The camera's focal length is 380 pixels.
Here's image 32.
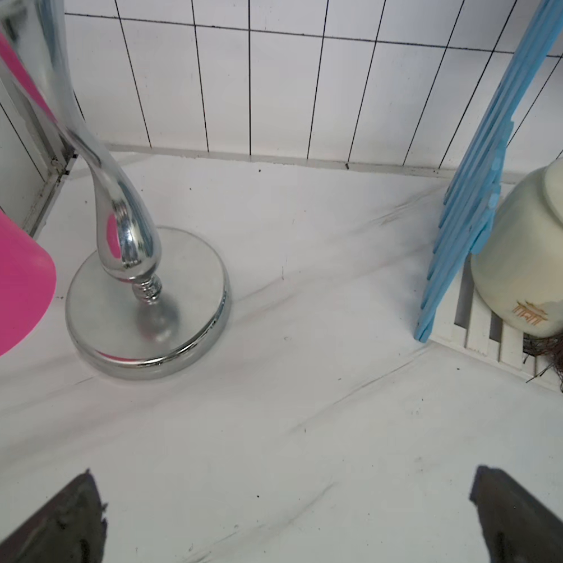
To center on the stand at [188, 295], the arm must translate left.
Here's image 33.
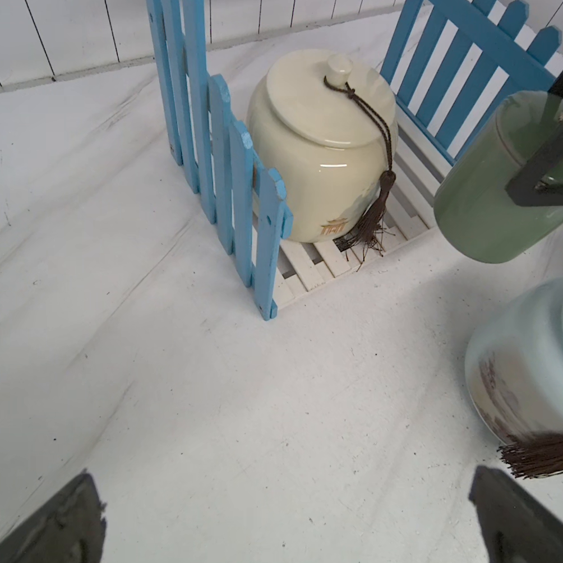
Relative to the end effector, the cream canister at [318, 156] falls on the right.
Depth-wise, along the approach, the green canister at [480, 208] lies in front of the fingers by 18 centimeters.
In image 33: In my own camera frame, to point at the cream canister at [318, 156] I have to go up.
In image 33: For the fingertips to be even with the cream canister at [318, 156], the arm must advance 21 centimeters.
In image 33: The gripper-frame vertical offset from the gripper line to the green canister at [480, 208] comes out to 1 centimeter up.
